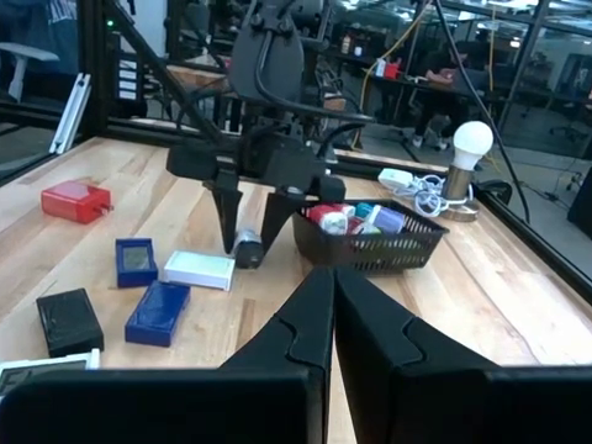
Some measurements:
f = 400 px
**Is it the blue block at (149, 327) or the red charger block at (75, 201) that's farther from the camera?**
The red charger block.

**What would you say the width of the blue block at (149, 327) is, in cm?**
Approximately 3.5 centimetres.

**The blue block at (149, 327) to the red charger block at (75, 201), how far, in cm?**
roughly 21.8 centimetres

